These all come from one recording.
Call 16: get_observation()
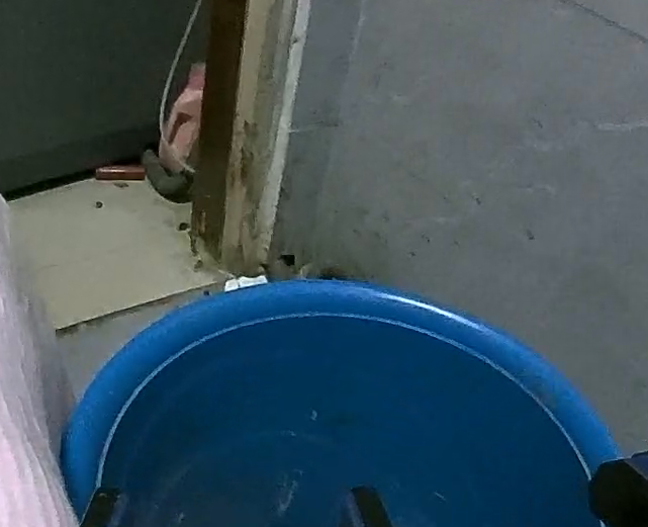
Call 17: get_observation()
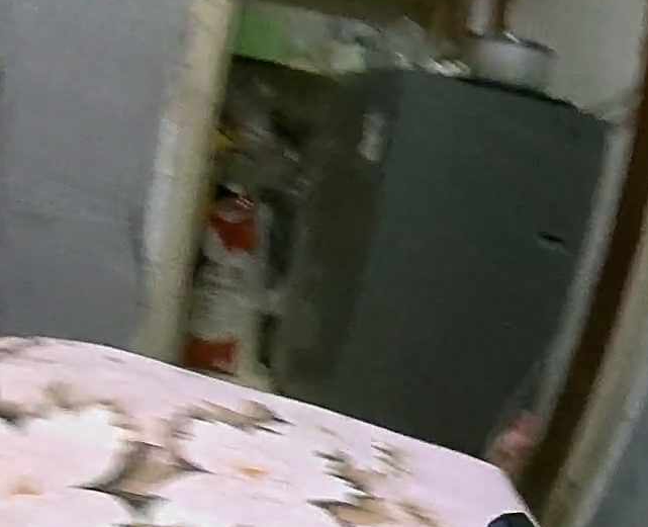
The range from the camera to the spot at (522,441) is 1194 mm.
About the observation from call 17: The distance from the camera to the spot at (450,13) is 1938 mm.
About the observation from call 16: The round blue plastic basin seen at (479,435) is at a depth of 353 mm.
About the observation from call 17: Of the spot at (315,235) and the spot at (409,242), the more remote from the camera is the spot at (315,235).
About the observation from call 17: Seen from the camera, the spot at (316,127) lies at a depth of 1576 mm.
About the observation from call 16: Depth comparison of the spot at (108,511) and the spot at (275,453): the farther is the spot at (275,453).
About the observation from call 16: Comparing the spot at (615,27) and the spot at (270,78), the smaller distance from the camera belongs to the spot at (615,27).
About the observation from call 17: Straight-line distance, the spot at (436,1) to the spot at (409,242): 1194 mm.
